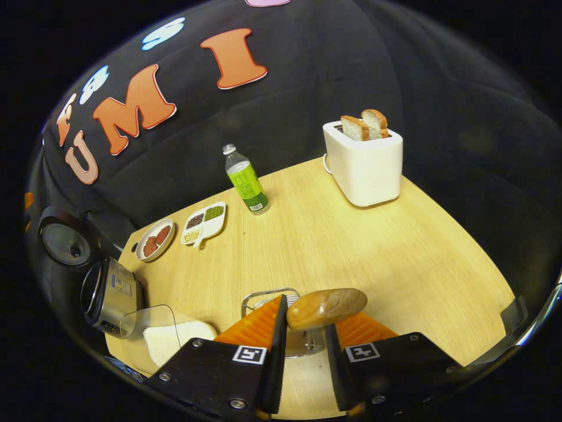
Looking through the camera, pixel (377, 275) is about 10 inches away.
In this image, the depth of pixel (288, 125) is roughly 22 inches.
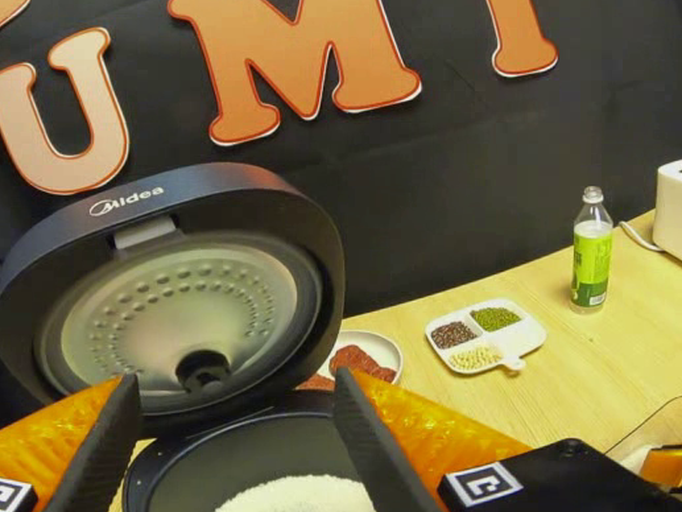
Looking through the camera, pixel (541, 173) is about 27 inches away.
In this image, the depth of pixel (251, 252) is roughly 9 inches.
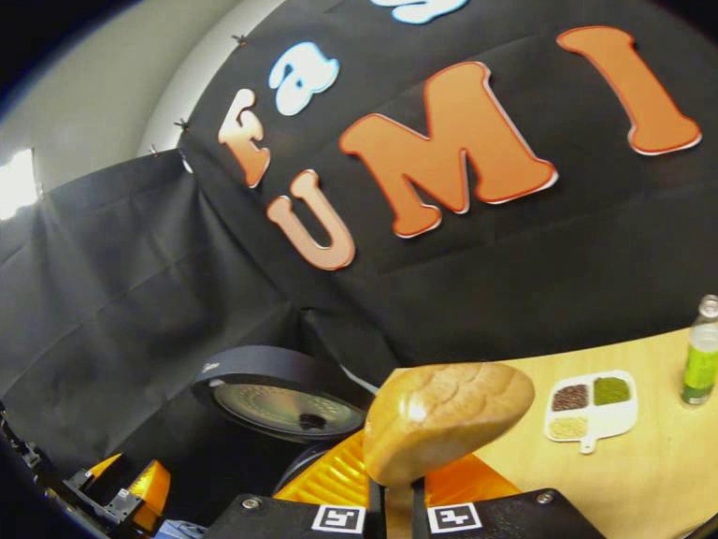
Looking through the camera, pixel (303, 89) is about 24 inches away.
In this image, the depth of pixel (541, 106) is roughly 14 inches.
